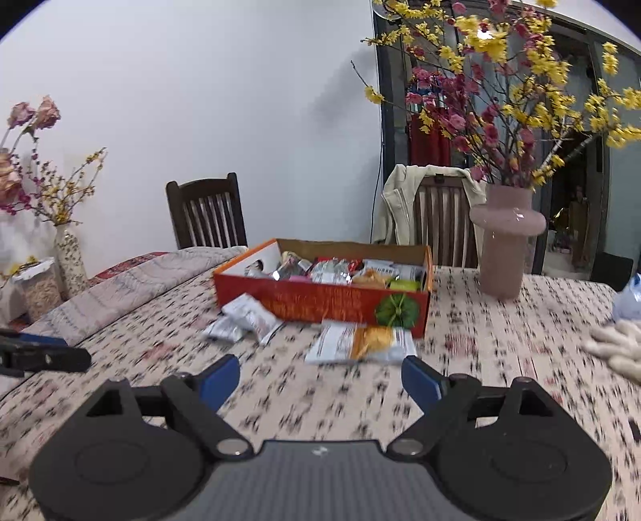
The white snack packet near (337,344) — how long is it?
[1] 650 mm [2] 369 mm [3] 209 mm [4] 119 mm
4
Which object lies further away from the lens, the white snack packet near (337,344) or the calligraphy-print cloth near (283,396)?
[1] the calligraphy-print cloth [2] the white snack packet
2
